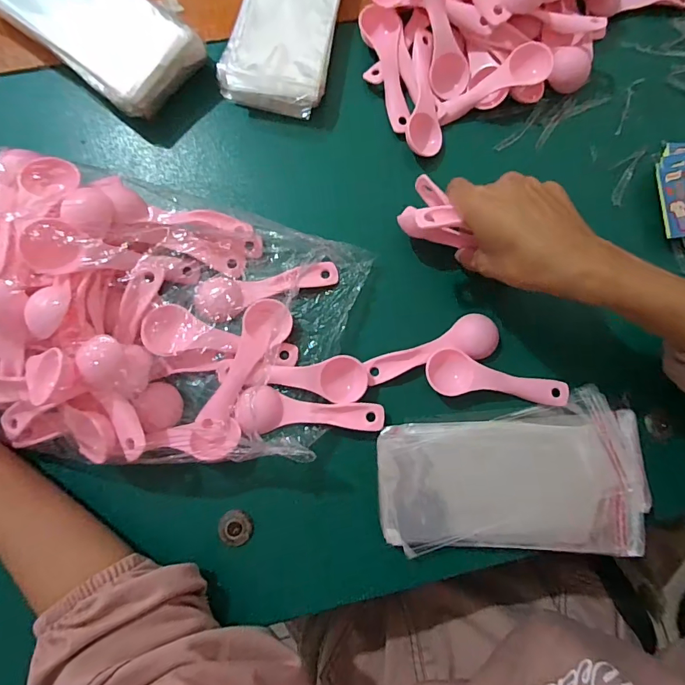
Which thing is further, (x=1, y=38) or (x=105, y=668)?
(x=1, y=38)

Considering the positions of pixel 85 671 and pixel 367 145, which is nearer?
pixel 85 671

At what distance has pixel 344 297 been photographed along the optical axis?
13.75 inches

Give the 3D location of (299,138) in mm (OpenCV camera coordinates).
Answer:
(-37, -180, 371)

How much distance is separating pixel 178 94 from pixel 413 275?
258 millimetres

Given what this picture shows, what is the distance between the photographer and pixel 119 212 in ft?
1.026

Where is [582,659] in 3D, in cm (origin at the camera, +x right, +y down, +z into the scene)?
(15.9, 20.7, 27.8)

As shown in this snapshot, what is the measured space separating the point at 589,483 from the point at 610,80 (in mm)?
364

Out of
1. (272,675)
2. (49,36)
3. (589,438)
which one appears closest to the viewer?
(272,675)

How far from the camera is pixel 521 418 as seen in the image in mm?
326

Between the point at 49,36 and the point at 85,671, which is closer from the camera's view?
the point at 85,671

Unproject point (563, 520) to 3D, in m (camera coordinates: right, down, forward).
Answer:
(0.166, 0.132, 0.312)

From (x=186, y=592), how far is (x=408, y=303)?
255 millimetres

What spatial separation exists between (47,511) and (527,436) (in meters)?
0.349

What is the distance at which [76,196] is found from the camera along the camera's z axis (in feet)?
1.000

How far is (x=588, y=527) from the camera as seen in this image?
30.8 cm

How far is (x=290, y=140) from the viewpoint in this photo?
0.371m

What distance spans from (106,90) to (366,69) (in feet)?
0.705

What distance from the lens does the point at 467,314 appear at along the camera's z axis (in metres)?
0.344

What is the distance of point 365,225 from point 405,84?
13.3 cm

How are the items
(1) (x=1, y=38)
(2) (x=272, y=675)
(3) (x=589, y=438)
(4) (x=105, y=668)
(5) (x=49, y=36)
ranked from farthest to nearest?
(1) (x=1, y=38) → (5) (x=49, y=36) → (3) (x=589, y=438) → (2) (x=272, y=675) → (4) (x=105, y=668)

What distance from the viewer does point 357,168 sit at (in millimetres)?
369

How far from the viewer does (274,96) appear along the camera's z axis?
35.2cm
